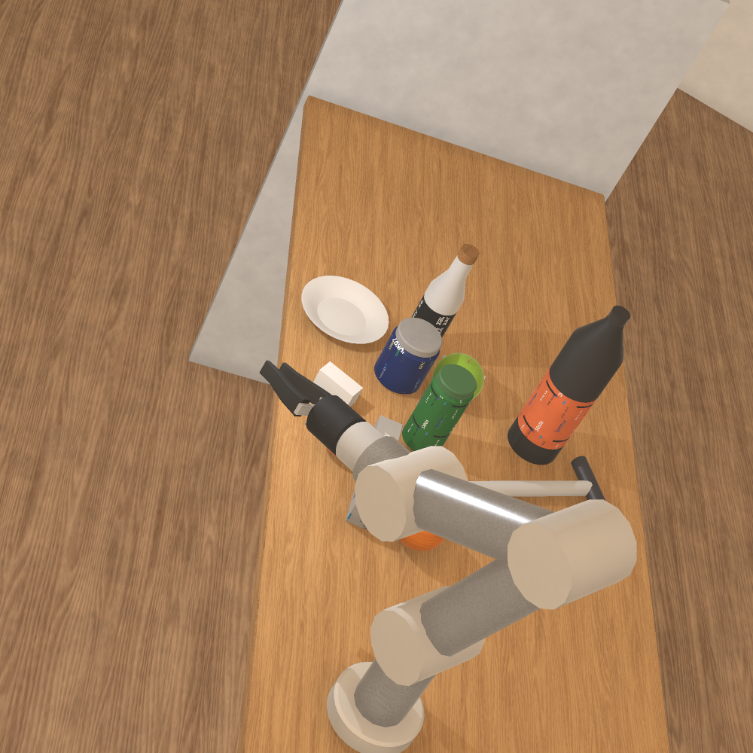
Let me check the distance from the plate seen at 345,309 to the spot at pixel 449,746. Roughly is fine. 0.8 m
Distance of the spot at pixel 416,335 from camera < 1 m? (Y/N) N
What's the distance from my viewpoint to the bottle seen at 569,388? Roughly is fine. 2.4 m
How far does the camera sit from the spot at pixel 231,512? Roughly is fine. 3.3 m
The plate seen at 345,309 is how far from the camera? Roughly is fine. 2.6 m
distance from camera to the jar seen at 440,407? Roughly is fine. 2.4 m
Which one is more in the foreground, the spot at pixel 574,213 or the spot at pixel 372,700? The spot at pixel 372,700
I'd like the distance from the camera to the spot at pixel 449,746. Roughly is fine. 2.1 m
